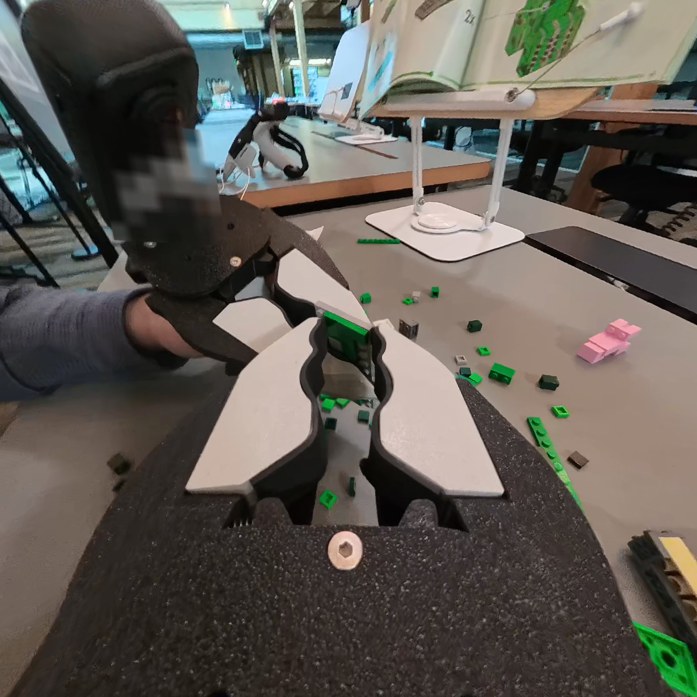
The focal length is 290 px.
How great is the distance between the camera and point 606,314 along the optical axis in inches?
11.43

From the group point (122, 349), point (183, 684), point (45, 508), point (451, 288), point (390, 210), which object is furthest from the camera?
point (390, 210)

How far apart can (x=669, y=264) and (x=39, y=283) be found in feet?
9.684

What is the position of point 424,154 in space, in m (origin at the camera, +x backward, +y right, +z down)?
(-0.740, 0.193, -0.491)

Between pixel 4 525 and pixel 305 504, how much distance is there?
0.573 feet

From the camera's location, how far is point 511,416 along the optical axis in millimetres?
209

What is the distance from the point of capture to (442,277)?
14.21 inches

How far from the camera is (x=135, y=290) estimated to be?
22.1cm

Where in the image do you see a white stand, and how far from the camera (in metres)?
(445, 230), 0.452 metres

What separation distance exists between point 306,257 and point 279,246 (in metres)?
0.017

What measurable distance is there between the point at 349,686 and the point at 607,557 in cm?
17.9

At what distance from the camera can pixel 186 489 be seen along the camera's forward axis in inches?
2.44

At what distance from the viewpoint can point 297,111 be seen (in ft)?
15.913

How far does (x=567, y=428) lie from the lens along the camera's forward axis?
19.9 centimetres

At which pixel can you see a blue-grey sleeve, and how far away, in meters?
(56, 331), 0.217 meters

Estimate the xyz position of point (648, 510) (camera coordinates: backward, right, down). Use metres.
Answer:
(-0.160, 0.164, 0.089)

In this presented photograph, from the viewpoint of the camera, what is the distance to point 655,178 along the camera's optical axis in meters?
1.567

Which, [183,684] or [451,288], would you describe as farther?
[451,288]

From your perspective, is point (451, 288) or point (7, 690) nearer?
point (7, 690)

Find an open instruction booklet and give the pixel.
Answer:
[490, 41]
